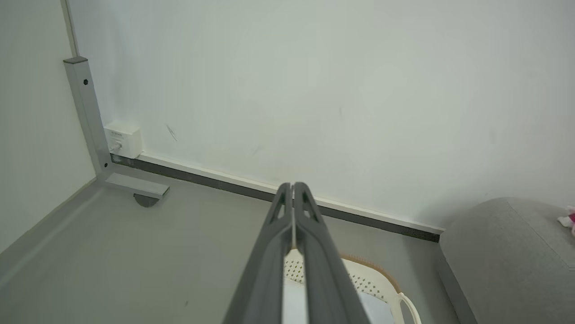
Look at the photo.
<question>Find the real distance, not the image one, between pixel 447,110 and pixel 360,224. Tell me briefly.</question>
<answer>Just about 461 millimetres.</answer>
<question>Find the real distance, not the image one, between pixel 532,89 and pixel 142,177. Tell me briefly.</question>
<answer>Just about 1145 millimetres.</answer>
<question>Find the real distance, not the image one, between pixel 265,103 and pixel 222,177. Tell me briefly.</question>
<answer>Just about 301 millimetres.</answer>
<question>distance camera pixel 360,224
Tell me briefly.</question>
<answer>The camera is 816 millimetres from pixel 360,224.</answer>
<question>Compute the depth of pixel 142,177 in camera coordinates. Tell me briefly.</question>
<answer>728 millimetres or so.</answer>
